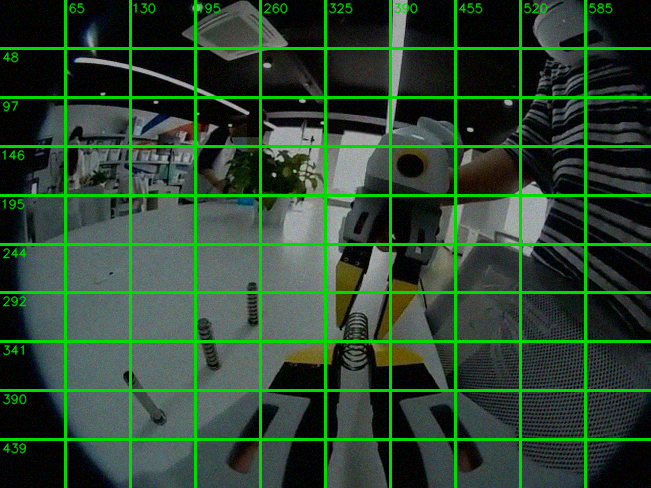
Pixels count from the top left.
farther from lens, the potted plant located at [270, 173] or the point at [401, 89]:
the point at [401, 89]
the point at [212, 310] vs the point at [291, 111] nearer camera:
the point at [212, 310]
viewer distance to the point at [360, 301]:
14.7 inches
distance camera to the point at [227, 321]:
9.5 inches
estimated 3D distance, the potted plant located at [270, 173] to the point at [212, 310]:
23.2 inches
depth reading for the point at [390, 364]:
3.3 inches
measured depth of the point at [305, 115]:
157.9 inches
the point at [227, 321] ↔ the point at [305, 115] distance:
193.1 inches
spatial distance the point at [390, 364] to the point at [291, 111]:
203.3 inches
